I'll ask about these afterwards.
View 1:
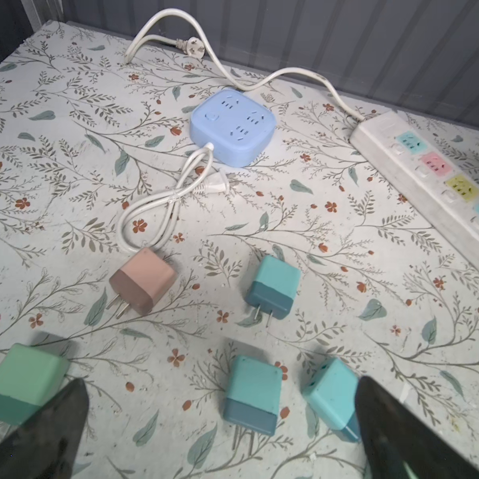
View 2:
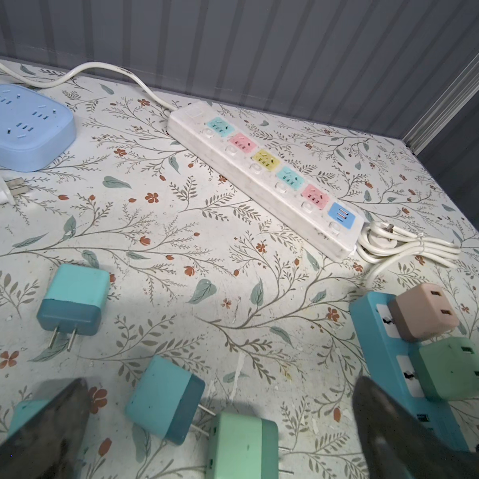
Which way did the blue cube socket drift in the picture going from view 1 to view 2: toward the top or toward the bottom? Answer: toward the bottom
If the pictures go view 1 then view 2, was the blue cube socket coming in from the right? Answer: yes
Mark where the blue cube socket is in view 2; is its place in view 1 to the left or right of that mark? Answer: right
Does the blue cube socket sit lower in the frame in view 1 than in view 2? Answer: no
